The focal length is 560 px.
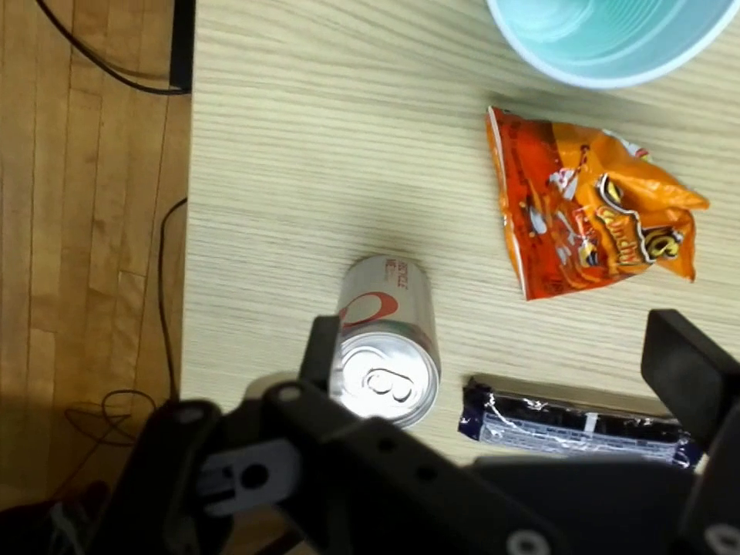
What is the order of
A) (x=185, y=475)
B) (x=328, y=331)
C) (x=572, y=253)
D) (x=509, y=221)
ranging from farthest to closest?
(x=509, y=221)
(x=572, y=253)
(x=328, y=331)
(x=185, y=475)

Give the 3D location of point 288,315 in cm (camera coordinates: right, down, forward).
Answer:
(-5.2, 2.5, 36.6)

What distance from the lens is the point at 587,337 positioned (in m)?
0.361

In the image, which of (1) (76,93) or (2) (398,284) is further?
(1) (76,93)

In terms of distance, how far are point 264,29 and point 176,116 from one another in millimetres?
818

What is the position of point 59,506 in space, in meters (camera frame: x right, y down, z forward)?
(-0.677, 0.499, 1.258)

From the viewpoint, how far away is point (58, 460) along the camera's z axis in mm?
1375

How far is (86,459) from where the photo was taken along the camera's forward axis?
4.486 ft

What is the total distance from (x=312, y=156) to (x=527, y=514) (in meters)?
0.278

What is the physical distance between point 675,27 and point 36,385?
56.40 inches

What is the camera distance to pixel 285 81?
31.2 cm

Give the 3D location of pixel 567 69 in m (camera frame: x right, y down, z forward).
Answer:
(0.071, -0.075, 0.200)

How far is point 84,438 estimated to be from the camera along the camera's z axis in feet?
4.414

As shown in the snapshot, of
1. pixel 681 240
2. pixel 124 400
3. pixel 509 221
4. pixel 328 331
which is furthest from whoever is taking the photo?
pixel 124 400

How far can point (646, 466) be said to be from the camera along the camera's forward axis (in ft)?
0.297

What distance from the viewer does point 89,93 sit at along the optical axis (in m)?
1.039

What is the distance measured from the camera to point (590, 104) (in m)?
0.308

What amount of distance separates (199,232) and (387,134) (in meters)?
0.129

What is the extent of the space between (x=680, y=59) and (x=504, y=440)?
26.1 centimetres

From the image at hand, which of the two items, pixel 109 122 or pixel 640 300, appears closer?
pixel 640 300

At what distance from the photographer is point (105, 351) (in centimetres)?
125.1

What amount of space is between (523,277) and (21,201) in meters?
1.116

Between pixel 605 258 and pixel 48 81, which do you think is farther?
pixel 48 81
